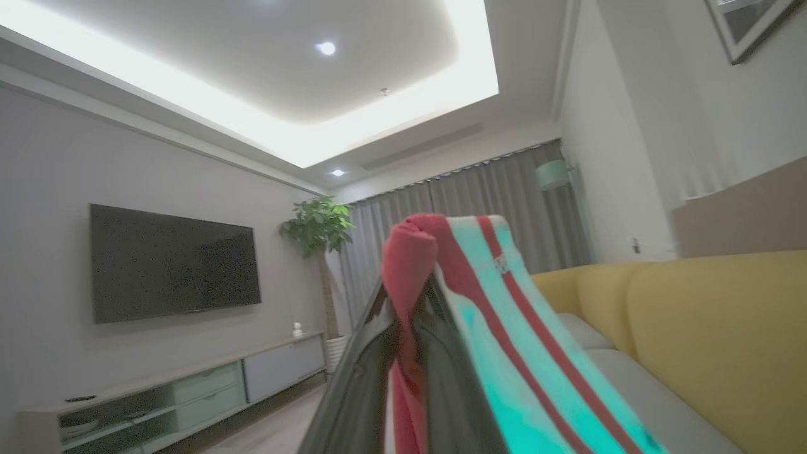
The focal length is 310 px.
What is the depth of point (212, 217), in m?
2.625
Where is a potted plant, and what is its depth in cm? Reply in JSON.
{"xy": [318, 231], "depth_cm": 342.9}
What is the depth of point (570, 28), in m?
2.029
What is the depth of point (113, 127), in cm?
207.9
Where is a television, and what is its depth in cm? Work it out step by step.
Location: (173, 264)
Edges: (92, 264), (255, 253)
Apparent size = √((255 - 92)² + (264 - 253)²) = 163 px
True size ≈ 116.4 cm
Distance from the camera = focal length · true size / apparent size = 310 · 116.4 / 163 = 221.4 cm
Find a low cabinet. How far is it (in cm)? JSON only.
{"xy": [188, 391], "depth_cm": 181.4}
